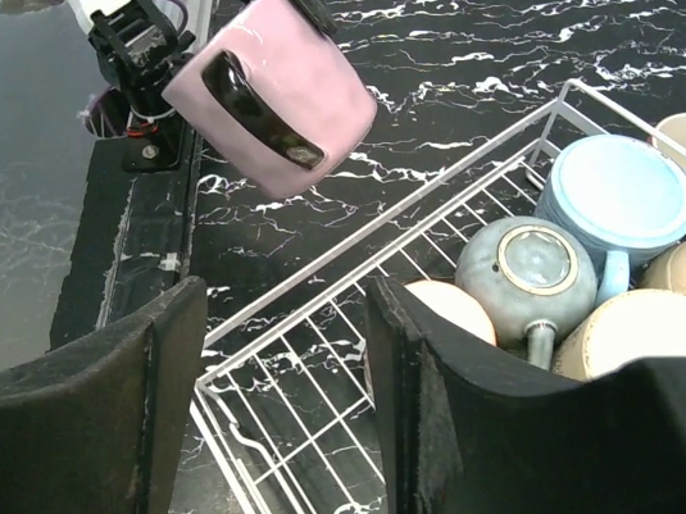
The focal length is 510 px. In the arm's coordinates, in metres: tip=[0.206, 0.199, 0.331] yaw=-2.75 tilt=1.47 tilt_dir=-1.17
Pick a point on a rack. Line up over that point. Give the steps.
Rack: at (300, 458)
Spot straight below the gripper: (329, 463)
Gap right in the picture ≈ -0.024 m
Gap up in the picture ≈ 0.005 m
Picture right, in the arm's axes = (cos(yaw), sin(yaw)) = (cos(-2.75), sin(-2.75)) = (-0.924, -0.382)
Picture up, in the arm's axes = (-sin(yaw), cos(yaw)) = (0.382, -0.924)
Move = gap right × picture right + gap up × picture up = -0.024 × (-0.924, -0.382) + 0.005 × (0.382, -0.924) = (0.024, 0.005) m
New position = tip + move = (0.206, 0.199) + (0.024, 0.005) = (0.230, 0.204) m
Distance to move = √(0.024² + 0.005²) = 0.025 m
Lined up before the move (within 0.02 m)? 0.025 ≥ 0.02, so no
